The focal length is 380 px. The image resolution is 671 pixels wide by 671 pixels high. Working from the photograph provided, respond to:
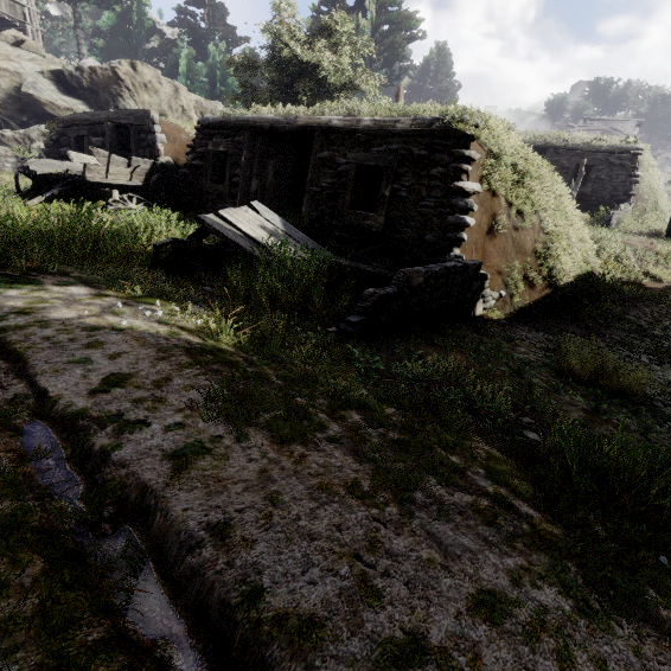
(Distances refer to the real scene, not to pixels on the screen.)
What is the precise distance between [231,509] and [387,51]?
39.1 meters

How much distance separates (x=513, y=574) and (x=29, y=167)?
11.8 m

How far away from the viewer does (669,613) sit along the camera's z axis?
1.63 metres

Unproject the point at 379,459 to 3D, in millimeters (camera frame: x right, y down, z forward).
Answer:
(276, 771, 2328)

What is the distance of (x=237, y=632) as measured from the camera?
1.38m

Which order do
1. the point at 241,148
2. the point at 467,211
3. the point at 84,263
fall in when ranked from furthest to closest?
the point at 241,148 > the point at 467,211 > the point at 84,263

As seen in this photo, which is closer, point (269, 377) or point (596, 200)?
point (269, 377)

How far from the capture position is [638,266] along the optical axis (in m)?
10.6

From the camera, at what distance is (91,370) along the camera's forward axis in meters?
2.81

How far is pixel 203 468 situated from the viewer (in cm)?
208

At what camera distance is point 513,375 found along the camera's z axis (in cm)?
410

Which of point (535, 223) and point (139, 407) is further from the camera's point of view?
point (535, 223)

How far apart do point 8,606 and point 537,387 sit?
13.9 feet

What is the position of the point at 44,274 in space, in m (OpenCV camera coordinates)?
(-3.33, -0.69, 4.45)

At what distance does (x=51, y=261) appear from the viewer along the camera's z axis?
453cm

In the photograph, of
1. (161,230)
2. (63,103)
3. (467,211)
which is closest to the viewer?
(467,211)

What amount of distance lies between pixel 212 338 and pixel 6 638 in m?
2.57

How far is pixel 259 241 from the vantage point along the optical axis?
6.27m

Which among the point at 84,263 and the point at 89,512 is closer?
the point at 89,512

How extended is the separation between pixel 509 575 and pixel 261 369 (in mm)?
2063

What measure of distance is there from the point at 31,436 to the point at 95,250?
4.13 metres

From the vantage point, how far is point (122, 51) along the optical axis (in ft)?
115

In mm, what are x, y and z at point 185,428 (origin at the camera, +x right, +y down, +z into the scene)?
(-927, 580, 2363)
